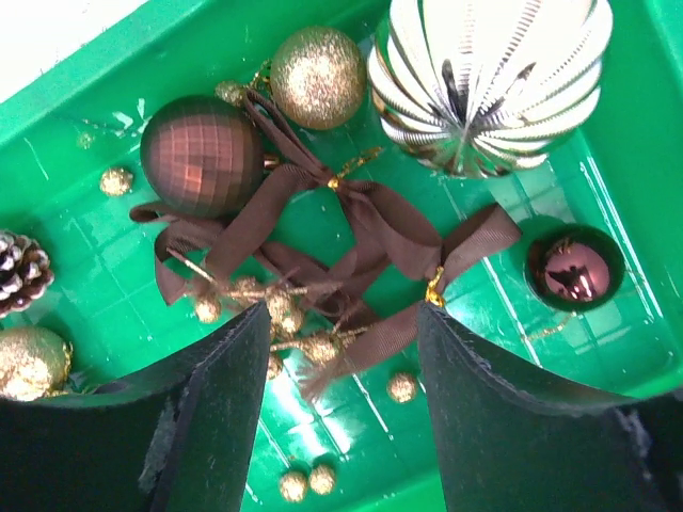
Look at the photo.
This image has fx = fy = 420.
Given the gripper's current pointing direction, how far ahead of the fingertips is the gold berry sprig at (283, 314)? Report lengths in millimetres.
19 mm in the pointing direction.
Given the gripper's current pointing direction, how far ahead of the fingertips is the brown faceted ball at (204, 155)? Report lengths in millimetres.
46 mm in the pointing direction.
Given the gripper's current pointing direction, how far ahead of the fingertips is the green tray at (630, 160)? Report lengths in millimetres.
52 mm in the pointing direction.
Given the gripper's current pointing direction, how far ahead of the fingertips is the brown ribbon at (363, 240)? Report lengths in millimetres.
44 mm in the pointing direction.
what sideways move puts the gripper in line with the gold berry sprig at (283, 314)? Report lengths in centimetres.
2.6 cm left to line up with the gold berry sprig at (283, 314).
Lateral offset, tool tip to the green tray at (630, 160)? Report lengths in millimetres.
Close to 113 mm right.
